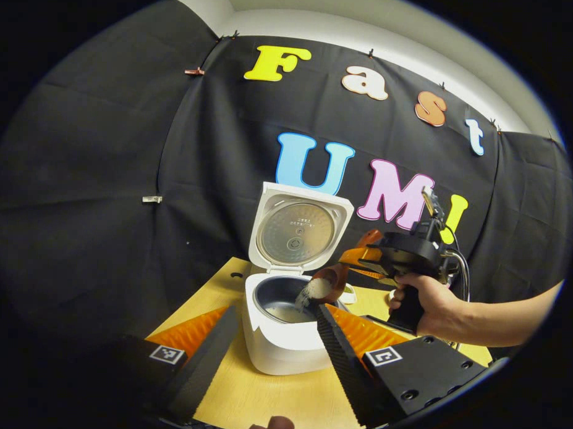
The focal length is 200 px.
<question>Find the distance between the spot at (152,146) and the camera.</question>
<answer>That's 0.660 meters.</answer>
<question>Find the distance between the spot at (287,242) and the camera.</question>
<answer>That's 0.497 meters.</answer>
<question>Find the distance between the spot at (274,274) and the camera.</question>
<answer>That's 0.494 meters.</answer>
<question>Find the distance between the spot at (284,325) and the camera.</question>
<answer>That's 0.278 meters.</answer>
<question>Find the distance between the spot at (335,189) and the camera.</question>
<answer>That's 0.815 meters.</answer>
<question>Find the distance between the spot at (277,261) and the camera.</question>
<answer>That's 0.513 meters.</answer>
